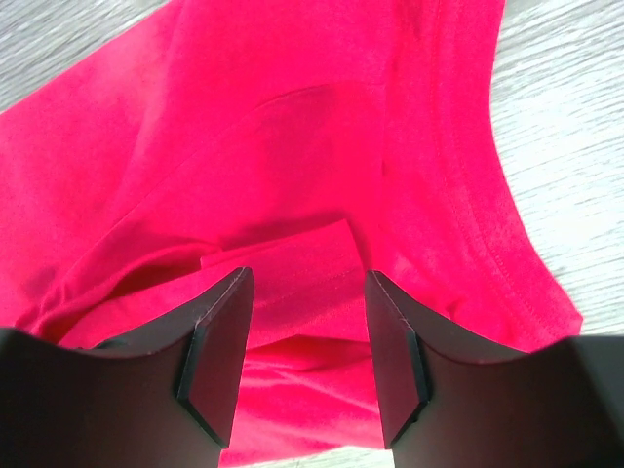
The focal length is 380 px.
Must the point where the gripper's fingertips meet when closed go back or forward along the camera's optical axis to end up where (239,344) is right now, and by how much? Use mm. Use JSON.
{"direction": "back", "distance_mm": 24}

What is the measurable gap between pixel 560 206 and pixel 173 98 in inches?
6.41

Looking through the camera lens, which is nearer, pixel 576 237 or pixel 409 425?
pixel 409 425

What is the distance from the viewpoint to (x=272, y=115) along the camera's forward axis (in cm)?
15.1

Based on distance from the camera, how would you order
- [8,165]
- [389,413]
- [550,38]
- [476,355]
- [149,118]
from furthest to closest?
[8,165] > [149,118] > [550,38] > [389,413] > [476,355]

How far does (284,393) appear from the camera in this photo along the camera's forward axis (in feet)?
0.616

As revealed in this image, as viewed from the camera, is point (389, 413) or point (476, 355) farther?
point (389, 413)

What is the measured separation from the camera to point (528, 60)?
0.140m

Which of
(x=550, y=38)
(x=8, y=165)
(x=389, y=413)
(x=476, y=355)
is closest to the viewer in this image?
(x=476, y=355)

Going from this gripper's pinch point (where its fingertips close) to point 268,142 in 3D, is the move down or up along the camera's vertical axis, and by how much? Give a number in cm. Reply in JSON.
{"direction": "up", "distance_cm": 5.5}

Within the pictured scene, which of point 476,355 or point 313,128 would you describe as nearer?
point 476,355

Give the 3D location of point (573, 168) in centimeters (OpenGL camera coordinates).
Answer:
(10.3, 2.6, -14.9)

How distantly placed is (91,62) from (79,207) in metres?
0.066

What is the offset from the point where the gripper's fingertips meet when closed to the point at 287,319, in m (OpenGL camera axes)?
(-0.009, -0.020, -0.021)

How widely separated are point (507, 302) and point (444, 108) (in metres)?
0.087

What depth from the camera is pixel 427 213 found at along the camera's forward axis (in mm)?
158

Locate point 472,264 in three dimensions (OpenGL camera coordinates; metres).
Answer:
(0.068, -0.013, -0.162)

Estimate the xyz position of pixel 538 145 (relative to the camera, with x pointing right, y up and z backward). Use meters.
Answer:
(0.088, 0.034, -0.148)

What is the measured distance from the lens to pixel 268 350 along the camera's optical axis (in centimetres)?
17.8

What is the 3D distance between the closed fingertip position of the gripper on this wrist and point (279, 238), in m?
0.028

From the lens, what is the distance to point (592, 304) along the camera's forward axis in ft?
0.536

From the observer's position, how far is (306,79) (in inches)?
5.69

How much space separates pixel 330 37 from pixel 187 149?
2.86 inches

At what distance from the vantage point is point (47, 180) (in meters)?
0.180

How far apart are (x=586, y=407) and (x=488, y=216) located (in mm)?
130

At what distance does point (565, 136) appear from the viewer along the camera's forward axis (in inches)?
5.75

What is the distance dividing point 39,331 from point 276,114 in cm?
16.4
